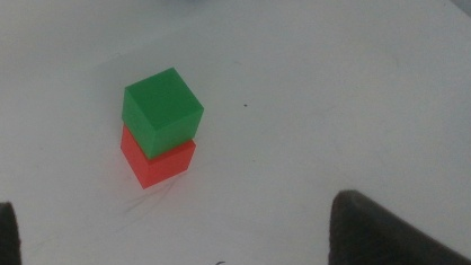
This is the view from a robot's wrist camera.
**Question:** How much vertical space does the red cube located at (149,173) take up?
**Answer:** 0.050 m

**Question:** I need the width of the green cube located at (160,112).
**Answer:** 0.068 m

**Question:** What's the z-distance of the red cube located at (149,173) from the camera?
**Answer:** 0.479 m

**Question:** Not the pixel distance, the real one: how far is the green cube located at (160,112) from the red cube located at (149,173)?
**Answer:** 0.074 m

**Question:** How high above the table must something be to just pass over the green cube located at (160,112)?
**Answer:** 0.102 m

